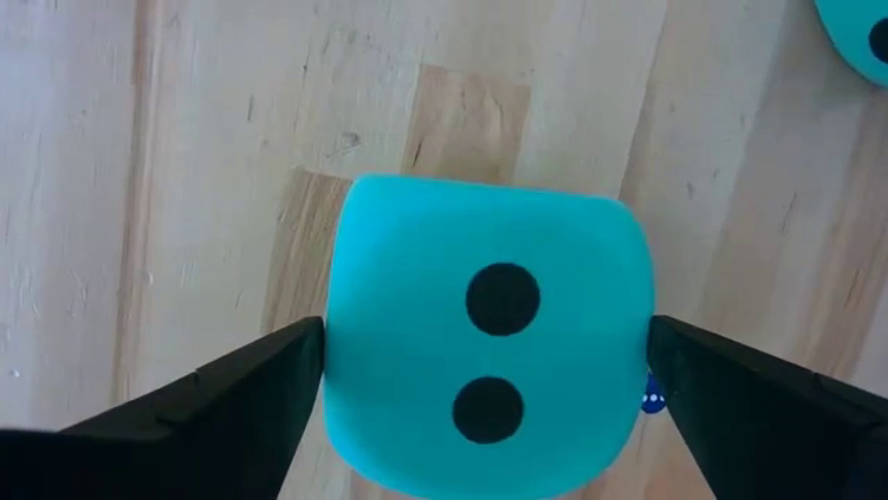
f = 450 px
What is the depth value of the teal die at pixel x=491, y=299? Round it. -> 4 inches
